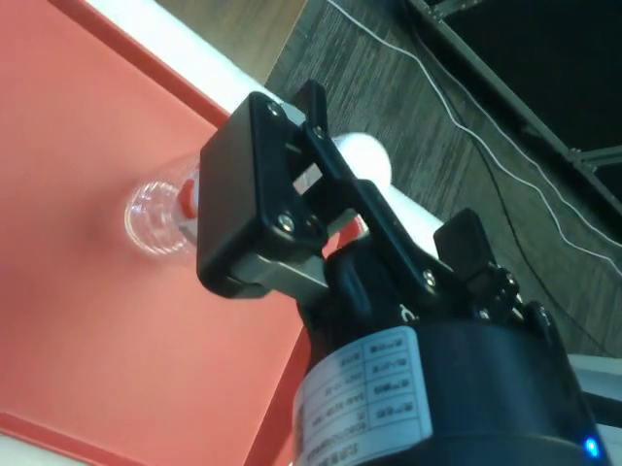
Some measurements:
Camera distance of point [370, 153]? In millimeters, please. 247 millimeters.
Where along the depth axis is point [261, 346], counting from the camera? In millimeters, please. 467 millimeters.
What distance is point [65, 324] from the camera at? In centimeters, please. 38.1 centimeters.
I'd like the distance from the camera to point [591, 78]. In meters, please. 1.525 meters.
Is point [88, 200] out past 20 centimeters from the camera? Yes.
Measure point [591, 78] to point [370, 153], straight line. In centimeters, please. 150.2 centimeters.
